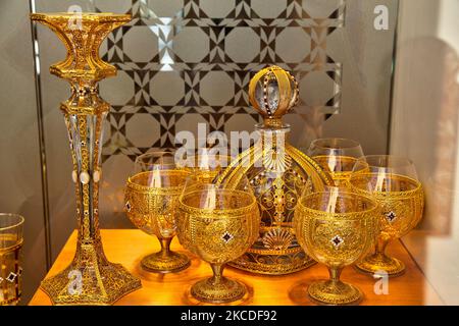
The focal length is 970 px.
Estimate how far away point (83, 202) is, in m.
0.984
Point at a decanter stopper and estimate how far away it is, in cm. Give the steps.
Pixel: (273, 94)
Endpoints: (273, 65), (273, 127)
Size in pixels = 127 − 65 = 62 px
True size ≈ 6.5 cm
Distance from the camera = focal length × true size / size in pixels = 970 × 6.5 / 62 = 101.7 cm
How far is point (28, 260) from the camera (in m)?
1.208
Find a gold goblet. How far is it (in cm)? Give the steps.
Pixel: (157, 207)
Endpoints: (151, 153), (163, 272)
Size in pixels = √((163 − 151)² + (272 − 153)²) = 120 px
True size ≈ 12.9 cm
Distance from the camera = focal length × true size / size in pixels = 970 × 12.9 / 120 = 104.3 cm
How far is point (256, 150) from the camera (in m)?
1.036
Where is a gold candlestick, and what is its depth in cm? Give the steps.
Pixel: (86, 158)
Endpoints: (82, 13), (90, 303)
Size in pixels = √((90 − 82)² + (303 − 13)²) = 290 px
True size ≈ 29.0 cm
Distance from the camera = focal length × true size / size in pixels = 970 × 29.0 / 290 = 97.0 cm
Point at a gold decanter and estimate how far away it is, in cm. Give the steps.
Pixel: (275, 176)
Endpoints: (273, 66), (275, 274)
Size in pixels = √((275 − 273)² + (274 − 66)²) = 208 px
True size ≈ 22.0 cm
Distance from the camera = focal length × true size / size in pixels = 970 × 22.0 / 208 = 102.6 cm
